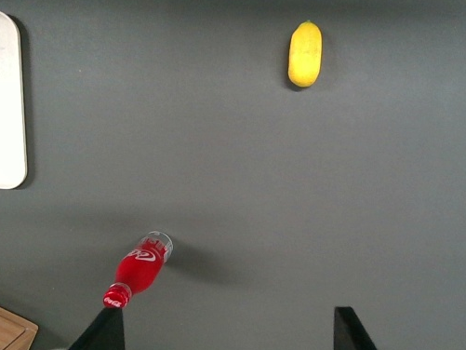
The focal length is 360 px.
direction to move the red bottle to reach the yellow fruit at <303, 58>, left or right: right
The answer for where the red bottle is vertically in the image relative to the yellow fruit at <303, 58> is down.
